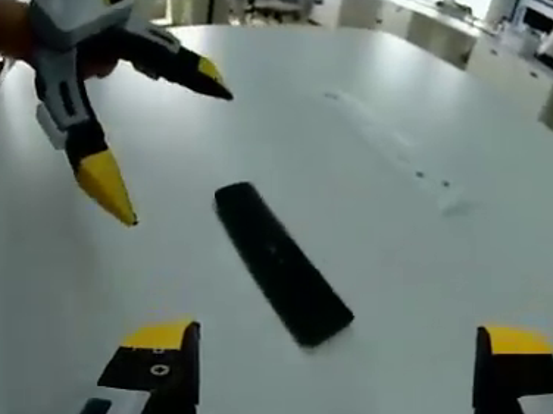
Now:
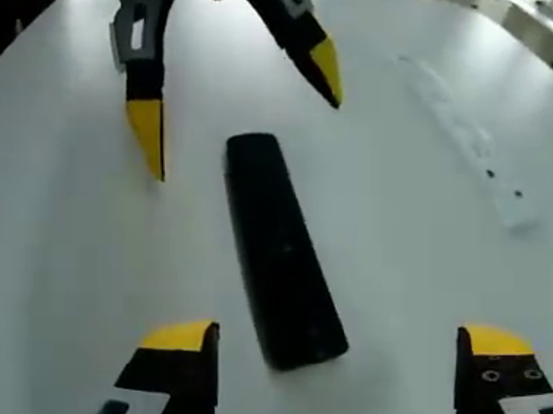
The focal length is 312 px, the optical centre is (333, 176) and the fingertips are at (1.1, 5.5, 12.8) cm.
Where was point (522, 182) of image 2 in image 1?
[449, 174]
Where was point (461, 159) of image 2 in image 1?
[390, 167]
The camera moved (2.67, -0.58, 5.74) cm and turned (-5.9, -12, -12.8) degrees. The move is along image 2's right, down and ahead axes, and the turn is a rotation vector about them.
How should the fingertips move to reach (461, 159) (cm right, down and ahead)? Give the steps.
Same point in image 1: (390, 167)
Lens distortion: small
Without the rotation = (390, 167) rotated by (5.9, 12, 12.8) degrees = (466, 155)
Disparity in x = 466 - 461 = 5 px, too small to triangulate
Estimated depth: about 27.2 cm
Right of the camera: about 11.8 cm
Down from the camera: about -1.6 cm
From the fingertips = (right, down, depth) - fingertips = (11.8, -1.6, 27.2) - (1.1, 5.5, 12.8) = (10.7, -7.1, 14.4) cm
Between the fingers? no
